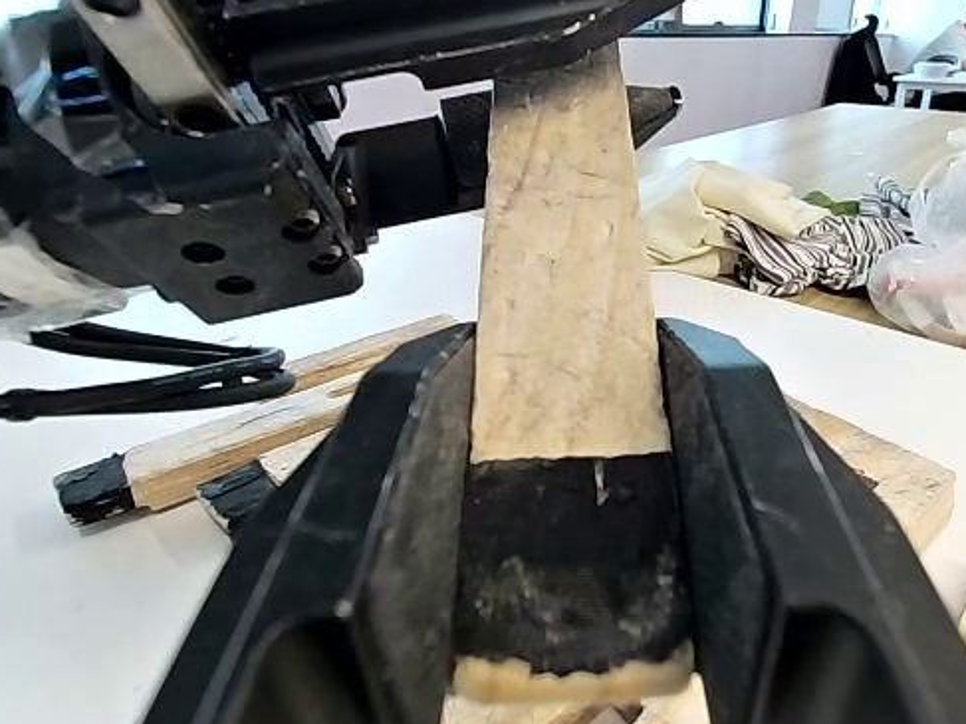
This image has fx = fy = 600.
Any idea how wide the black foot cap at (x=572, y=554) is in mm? Roughly 28 mm.
